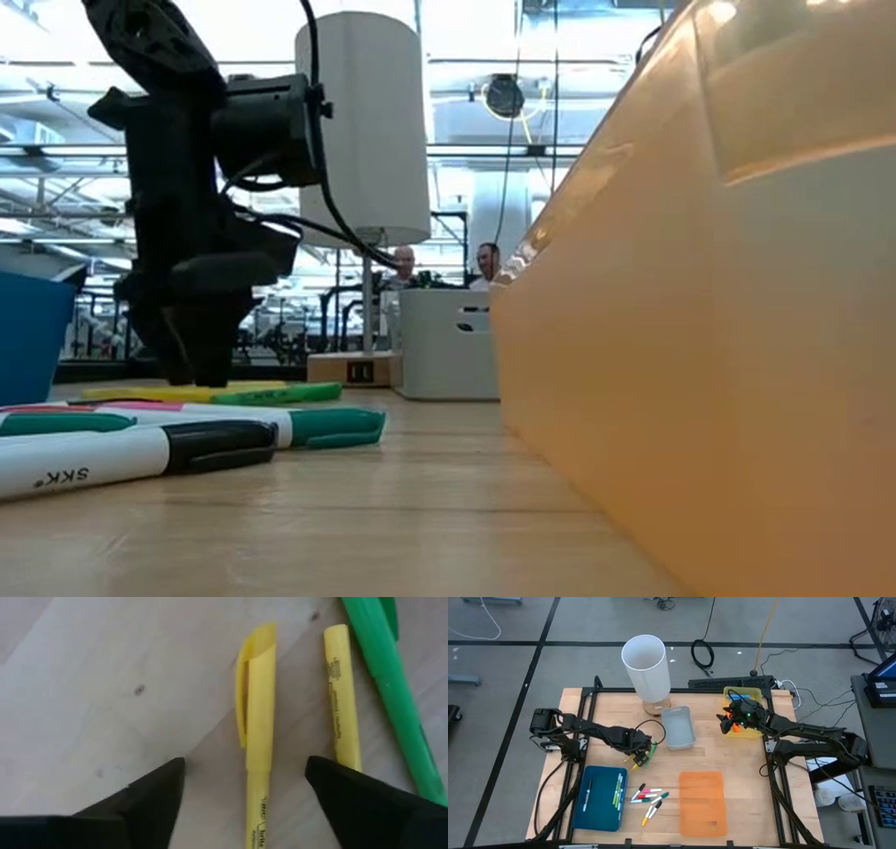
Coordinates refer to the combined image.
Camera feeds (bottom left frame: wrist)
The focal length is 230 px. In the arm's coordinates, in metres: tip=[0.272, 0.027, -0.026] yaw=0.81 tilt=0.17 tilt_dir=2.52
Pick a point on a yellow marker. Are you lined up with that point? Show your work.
Yellow marker: at (257, 748)
Going straight down, the gripper lands at: (246, 764)
Error right in the picture ~ 0.003 m
Error up in the picture ~ 0.013 m
Picture right, in the arm's axes = (cos(yaw), sin(yaw)) = (cos(0.81), sin(0.81)) = (0.689, 0.724)
Picture up, in the arm's axes = (-sin(yaw), cos(yaw)) = (-0.724, 0.689)
Move = error right * picture right + error up * picture up = 0.003 * (0.689, 0.724) + 0.013 * (-0.724, 0.689) = (-0.007, 0.011) m
Goal = tip + move = (0.272, 0.027) + (-0.007, 0.011) = (0.265, 0.038) m
Length of the move = sqrt((-0.007)**2 + 0.011**2) = 0.013 m
Lined up (within 0.02 m)? 0.013 < 0.02, so yes
